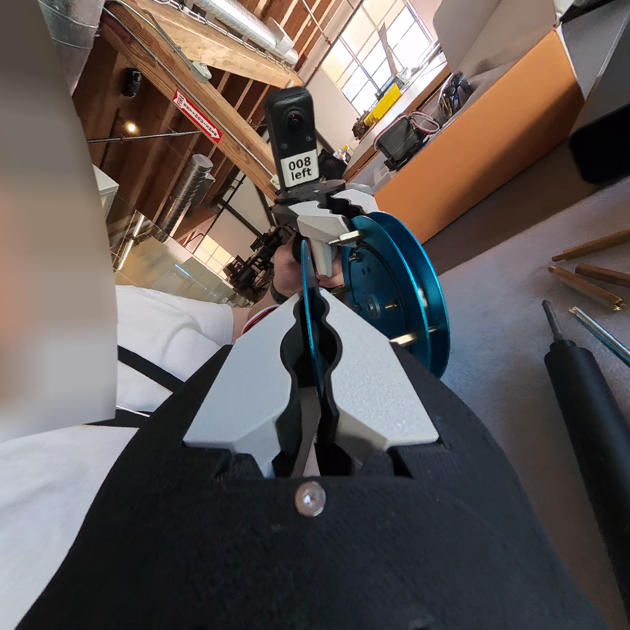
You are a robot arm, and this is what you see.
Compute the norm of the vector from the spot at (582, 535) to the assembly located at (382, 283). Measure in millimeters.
127 millimeters

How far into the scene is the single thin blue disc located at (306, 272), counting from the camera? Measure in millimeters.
Approximately 132 millimeters.

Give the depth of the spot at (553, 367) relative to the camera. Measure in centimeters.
Maybe 11.7 centimeters.

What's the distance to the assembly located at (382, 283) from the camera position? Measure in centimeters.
I'd estimate 15.9 centimeters.

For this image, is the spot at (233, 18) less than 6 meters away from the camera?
Yes

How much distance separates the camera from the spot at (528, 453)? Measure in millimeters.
It's 115 millimeters away.

